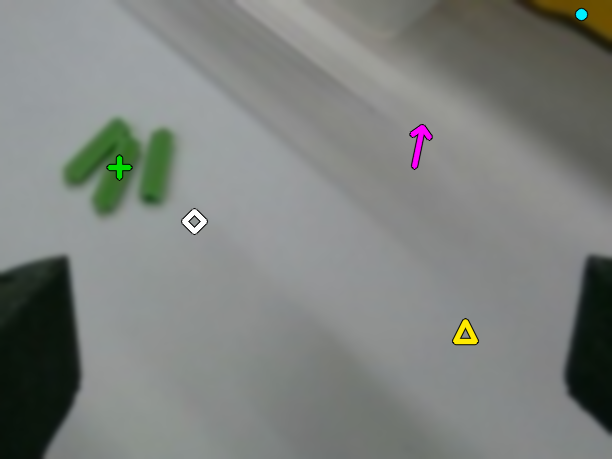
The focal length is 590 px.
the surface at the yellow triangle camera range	0.158 m
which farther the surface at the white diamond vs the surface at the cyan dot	The surface at the cyan dot
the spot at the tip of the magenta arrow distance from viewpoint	0.192 m
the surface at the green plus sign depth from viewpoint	0.172 m
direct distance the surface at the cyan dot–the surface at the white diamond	0.149 m
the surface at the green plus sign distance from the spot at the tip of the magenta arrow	0.096 m
